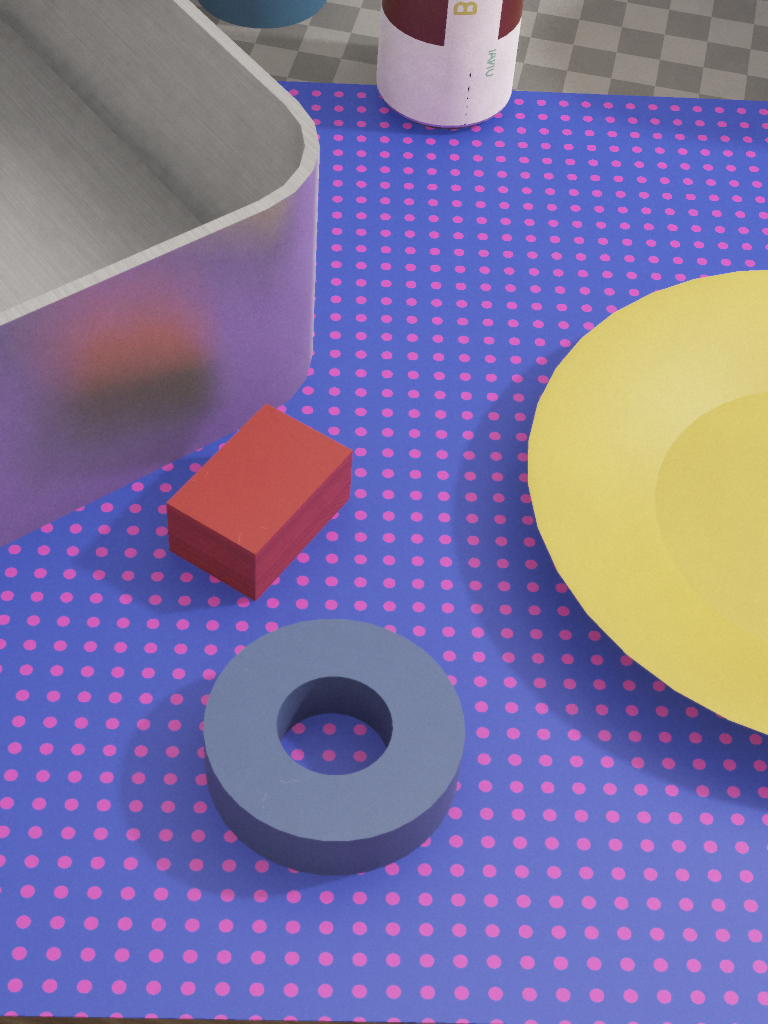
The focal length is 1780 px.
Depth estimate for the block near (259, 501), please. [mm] about 532 millimetres
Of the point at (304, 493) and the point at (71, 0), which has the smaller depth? the point at (304, 493)
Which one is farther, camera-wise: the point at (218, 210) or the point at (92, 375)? the point at (218, 210)
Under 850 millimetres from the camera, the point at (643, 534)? yes
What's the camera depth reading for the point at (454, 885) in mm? about 480 millimetres
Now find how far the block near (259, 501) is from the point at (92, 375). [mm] about 62 millimetres
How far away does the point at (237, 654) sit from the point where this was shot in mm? about 501 millimetres
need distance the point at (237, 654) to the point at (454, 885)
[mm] about 88 millimetres
